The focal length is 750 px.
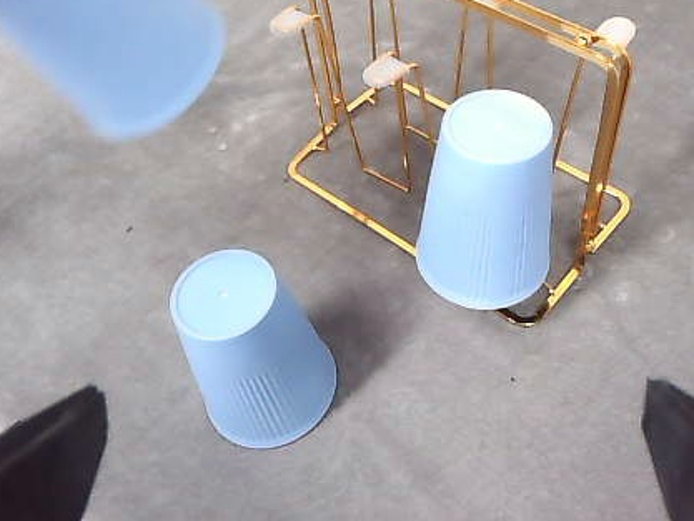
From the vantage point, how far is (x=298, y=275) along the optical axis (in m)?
0.523

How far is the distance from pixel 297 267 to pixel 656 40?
350 mm

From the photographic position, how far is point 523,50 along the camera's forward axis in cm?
61.8

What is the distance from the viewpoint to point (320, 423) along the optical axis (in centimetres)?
45.7

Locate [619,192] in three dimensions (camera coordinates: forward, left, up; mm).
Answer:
(520, -192, 48)

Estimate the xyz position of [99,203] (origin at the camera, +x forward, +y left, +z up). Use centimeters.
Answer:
(58.8, 19.2, 4.4)

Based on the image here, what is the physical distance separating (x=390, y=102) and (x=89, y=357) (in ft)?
0.982

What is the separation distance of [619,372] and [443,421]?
0.110 m

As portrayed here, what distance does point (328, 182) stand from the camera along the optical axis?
568mm

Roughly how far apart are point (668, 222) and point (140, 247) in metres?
0.373

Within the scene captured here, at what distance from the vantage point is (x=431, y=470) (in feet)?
1.413

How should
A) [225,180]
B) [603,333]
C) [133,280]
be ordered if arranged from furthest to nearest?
[225,180]
[133,280]
[603,333]

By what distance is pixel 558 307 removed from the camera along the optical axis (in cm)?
47.7

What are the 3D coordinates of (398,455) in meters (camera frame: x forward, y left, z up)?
(0.439, -0.030, -0.113)

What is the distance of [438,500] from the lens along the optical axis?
1.381 feet

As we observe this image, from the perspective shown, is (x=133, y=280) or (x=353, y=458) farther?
(x=133, y=280)

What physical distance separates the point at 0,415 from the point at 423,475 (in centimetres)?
27.2

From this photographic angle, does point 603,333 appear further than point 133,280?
No

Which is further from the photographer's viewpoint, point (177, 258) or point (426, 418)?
point (177, 258)

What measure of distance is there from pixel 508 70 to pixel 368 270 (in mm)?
221

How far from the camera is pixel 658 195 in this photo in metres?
0.515

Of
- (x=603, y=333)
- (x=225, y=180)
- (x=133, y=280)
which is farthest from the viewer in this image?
(x=225, y=180)

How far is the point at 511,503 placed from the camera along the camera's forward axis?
414mm
